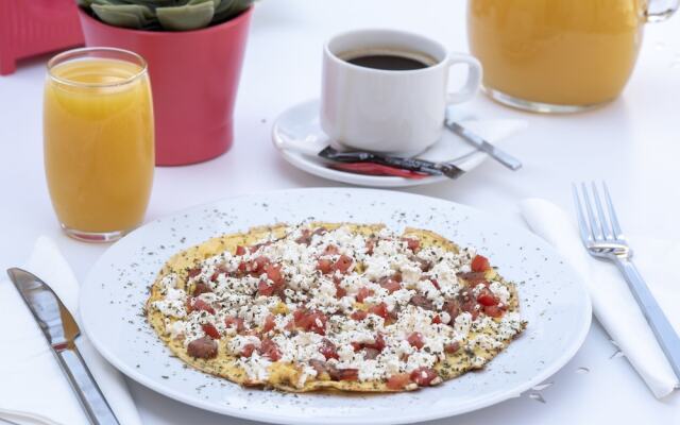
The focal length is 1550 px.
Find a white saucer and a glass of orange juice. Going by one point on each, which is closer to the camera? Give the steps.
White saucer: pixel (312, 139), depth ≈ 112.9 cm
Glass of orange juice: pixel (99, 141), depth ≈ 98.7 cm
Depths: 98.7 < 112.9
Closer to the camera: glass of orange juice
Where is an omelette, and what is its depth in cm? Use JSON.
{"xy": [333, 309], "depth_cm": 91.8}
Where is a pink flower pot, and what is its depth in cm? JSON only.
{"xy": [186, 82], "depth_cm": 106.9}
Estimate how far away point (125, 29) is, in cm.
104.8
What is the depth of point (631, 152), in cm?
116.2
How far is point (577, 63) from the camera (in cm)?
116.1
